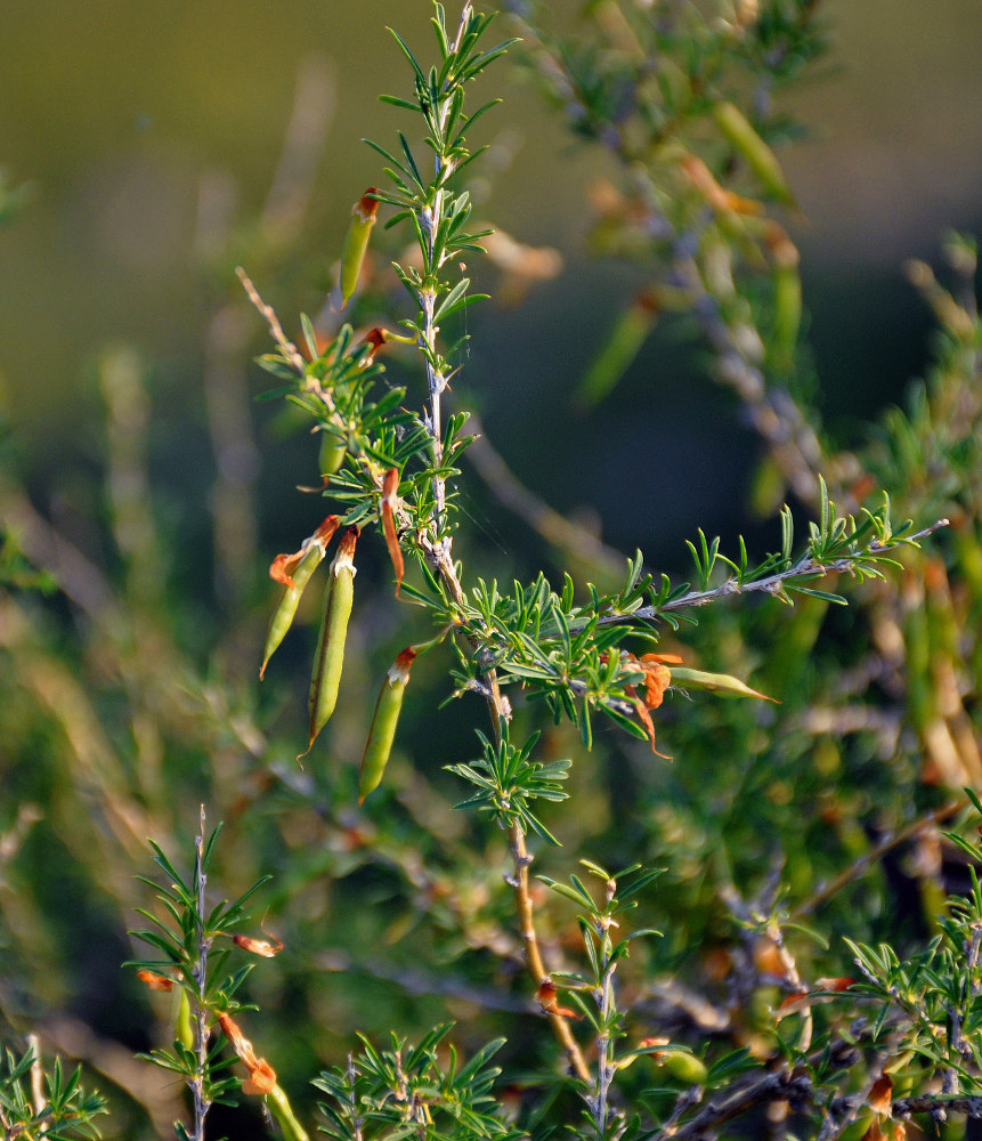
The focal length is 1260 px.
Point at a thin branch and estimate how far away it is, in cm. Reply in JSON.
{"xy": [769, 581], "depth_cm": 17.4}
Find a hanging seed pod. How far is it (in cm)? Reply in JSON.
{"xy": [333, 634], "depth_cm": 17.1}
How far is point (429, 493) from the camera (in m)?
0.167
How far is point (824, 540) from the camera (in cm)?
17.5
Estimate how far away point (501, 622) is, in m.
0.168
